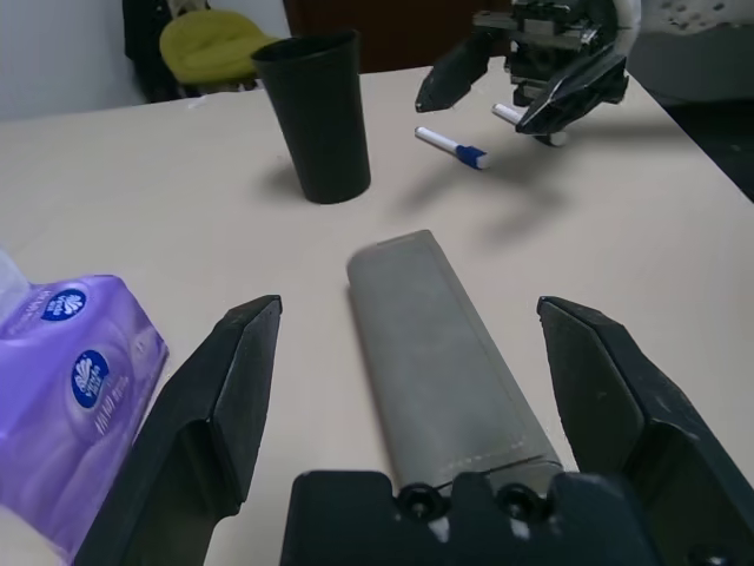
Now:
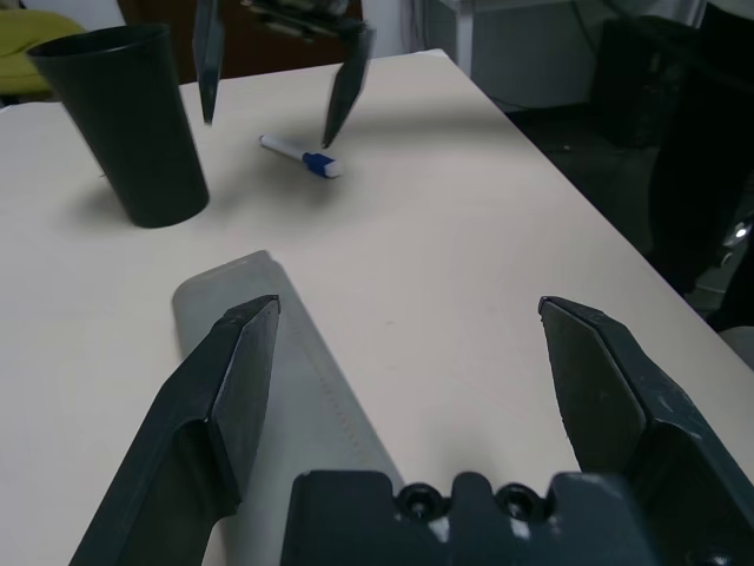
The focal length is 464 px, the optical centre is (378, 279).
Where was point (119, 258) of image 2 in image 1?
[297, 228]
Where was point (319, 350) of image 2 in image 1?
[475, 319]
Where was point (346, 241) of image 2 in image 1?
[497, 228]
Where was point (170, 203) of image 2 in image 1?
[341, 184]
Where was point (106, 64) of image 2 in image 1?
[311, 65]
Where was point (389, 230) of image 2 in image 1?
[538, 221]
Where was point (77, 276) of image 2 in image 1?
[265, 240]
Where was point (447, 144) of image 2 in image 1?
[602, 141]
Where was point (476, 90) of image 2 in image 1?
[638, 85]
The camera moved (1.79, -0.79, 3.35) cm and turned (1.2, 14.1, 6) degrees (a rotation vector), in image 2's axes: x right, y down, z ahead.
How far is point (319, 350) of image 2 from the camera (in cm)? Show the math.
Same point in image 1: (475, 319)
Lens distortion: small
With the camera's turn undone = (475, 319) rotated by (-1.2, -14.1, -6) degrees = (364, 324)
Parallax in x = 364 − 319 = 45 px
Pixels from centre = 364 − 378 = -14 px
Depth = (focal length × move right − pixels from centre × move ahead) ÷ parallax = (464 × 1.79 − (-14) × 3.35) ÷ 45 = (830.56 − (-46.9)) ÷ 45 = 877.46 ÷ 45 = 19.5 cm
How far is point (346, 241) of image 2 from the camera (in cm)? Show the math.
Same point in image 1: (497, 228)
Lens distortion: small
With the camera's turn undone = (497, 228) rotated by (-1.2, -14.1, -6) degrees = (375, 233)
Parallax in x = 375 − 346 = 29 px
Pixels from centre = 375 − 378 = -3 px
Depth = (focal length × move right − pixels from centre × move ahead) ÷ parallax = (464 × 1.79 − (-3) × 3.35) ÷ 29 = (830.56 − (-10.05)) ÷ 29 = 840.61 ÷ 29 = 29.0 cm
